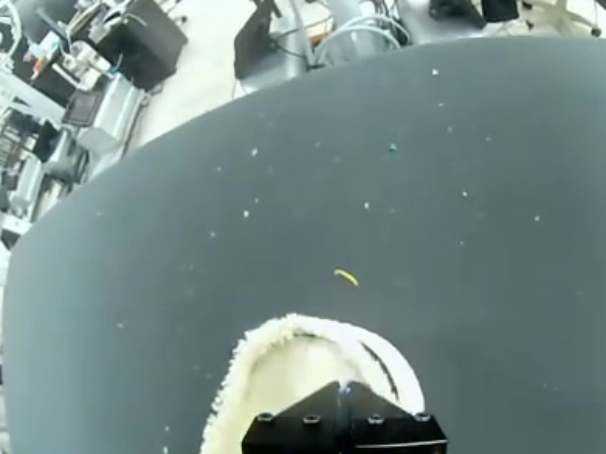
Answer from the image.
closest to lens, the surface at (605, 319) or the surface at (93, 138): surface at (605, 319)
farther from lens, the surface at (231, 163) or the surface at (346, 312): surface at (231, 163)
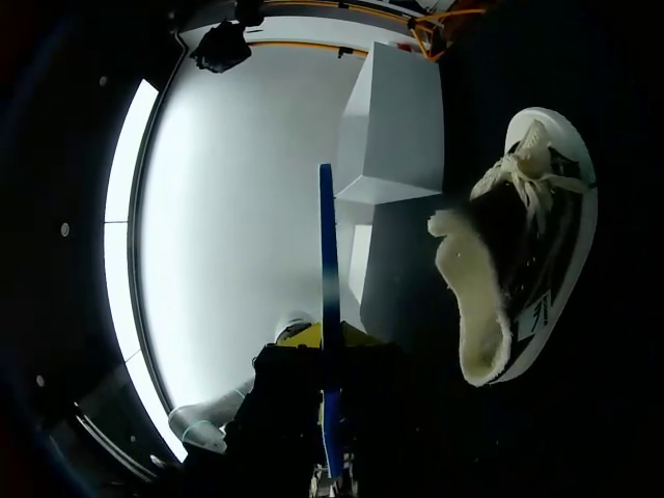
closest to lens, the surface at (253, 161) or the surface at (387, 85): surface at (387, 85)
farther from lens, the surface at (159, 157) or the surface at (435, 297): surface at (159, 157)
